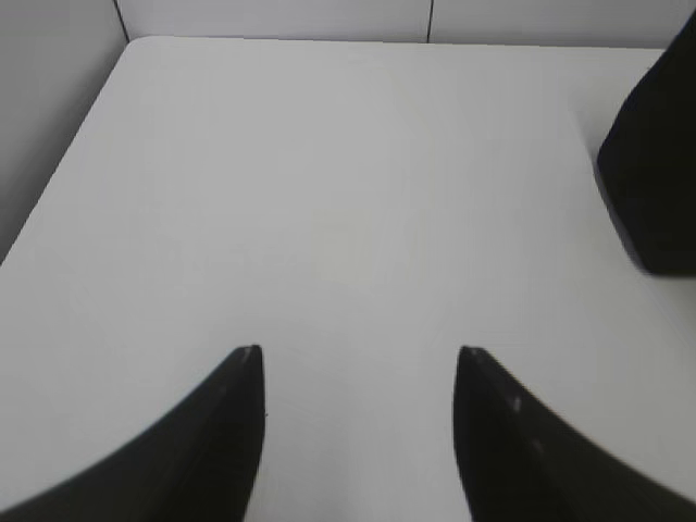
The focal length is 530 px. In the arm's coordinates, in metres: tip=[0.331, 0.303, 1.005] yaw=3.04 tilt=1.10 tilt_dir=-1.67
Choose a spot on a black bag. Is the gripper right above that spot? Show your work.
Black bag: at (653, 163)
Where the gripper would land: below the picture
Gap right in the picture ≈ 0.227 m
Gap up in the picture ≈ 0.265 m
Picture right, in the arm's axes = (cos(yaw), sin(yaw)) = (cos(3.04), sin(3.04)) = (-0.995, 0.101)
Picture up, in the arm's axes = (-sin(yaw), cos(yaw)) = (-0.101, -0.995)
Move = gap right × picture right + gap up × picture up = 0.227 × (-0.995, 0.101) + 0.265 × (-0.101, -0.995) = (-0.253, -0.241) m
Goal = tip + move = (0.331, 0.303) + (-0.253, -0.241) = (0.078, 0.062) m
Distance to move = √((-0.253)² + (-0.241)²) = 0.349 m
Lined up (within 0.02 m)? 0.349 ≥ 0.02, so no
